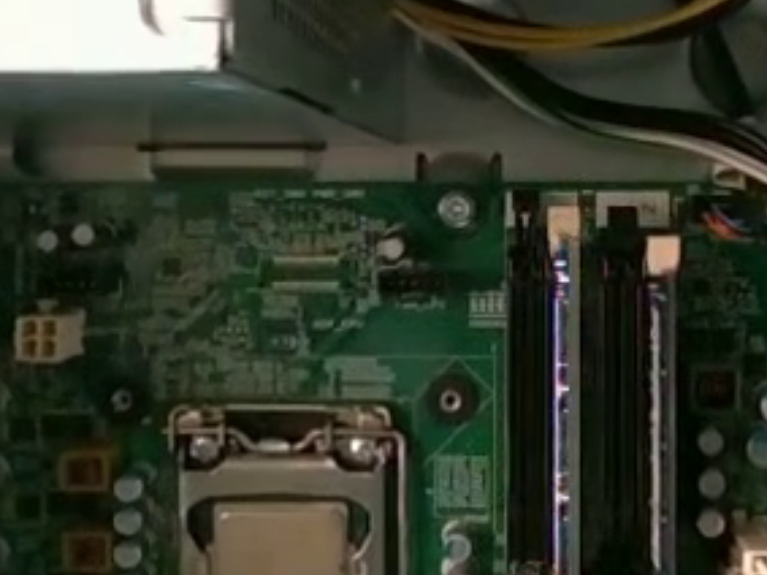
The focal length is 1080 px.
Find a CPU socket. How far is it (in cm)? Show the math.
Pixel: (285, 486)
Edges: (182, 553), (401, 549)
Size in the image = √((401 − 182)² + (553 − 549)²) = 219 px
Actual size ≈ 4.9 cm
Depth = focal length × actual size ÷ size in the image = 1080 × 4.9 ÷ 219 = 24.2 cm
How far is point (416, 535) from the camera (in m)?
0.242
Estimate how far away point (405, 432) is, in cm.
24.3
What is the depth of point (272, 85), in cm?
12.2
